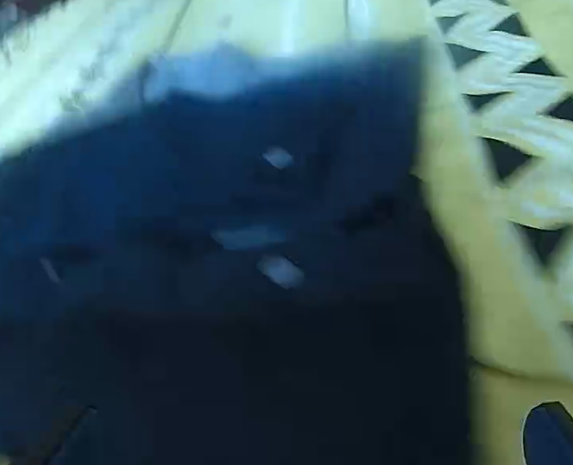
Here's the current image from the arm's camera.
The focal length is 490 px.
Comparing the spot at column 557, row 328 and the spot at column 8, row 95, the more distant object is the spot at column 8, row 95.
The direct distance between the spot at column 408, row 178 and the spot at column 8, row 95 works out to 823 mm.
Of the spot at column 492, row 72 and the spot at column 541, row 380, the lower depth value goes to the spot at column 541, row 380.
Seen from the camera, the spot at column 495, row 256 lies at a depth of 233 mm.
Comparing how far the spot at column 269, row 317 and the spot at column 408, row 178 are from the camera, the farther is the spot at column 408, row 178.
